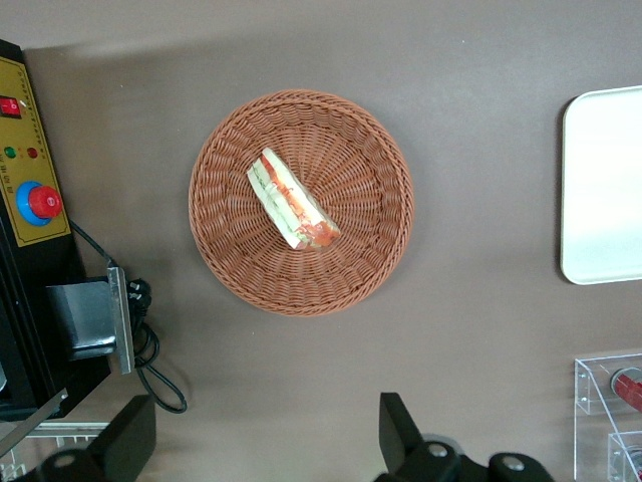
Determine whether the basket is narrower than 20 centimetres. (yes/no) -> no
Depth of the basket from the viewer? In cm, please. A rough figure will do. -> approximately 55 centimetres
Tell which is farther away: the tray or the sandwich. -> the tray
